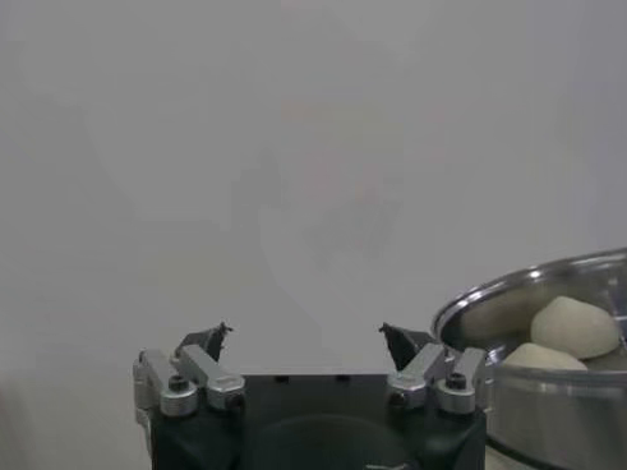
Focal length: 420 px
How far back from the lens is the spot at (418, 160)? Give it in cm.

65.1 cm

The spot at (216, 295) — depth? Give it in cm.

63.8 cm

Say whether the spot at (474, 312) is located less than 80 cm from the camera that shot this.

yes

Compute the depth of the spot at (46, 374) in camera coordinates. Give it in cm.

62.0 cm

